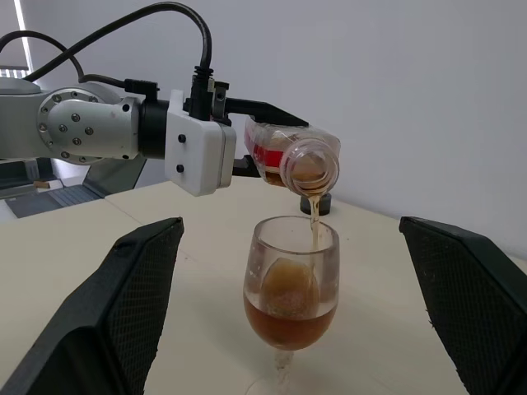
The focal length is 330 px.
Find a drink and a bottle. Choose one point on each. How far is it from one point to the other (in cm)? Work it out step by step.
Drink: pixel (290, 323), depth ~ 21.8 cm
Bottle: pixel (290, 156), depth ~ 20.8 cm
Gap across the image ~ 11.1 cm
Depth gap = 21.8 - 20.8 = 1.0 cm
Distance = sqrt(gap across the image**2 + depth gap**2) = sqrt(11.1**2 + 1.0**2) = 11.1 cm
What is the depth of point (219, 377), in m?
0.29
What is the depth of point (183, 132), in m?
0.20
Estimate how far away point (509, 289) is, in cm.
6.1
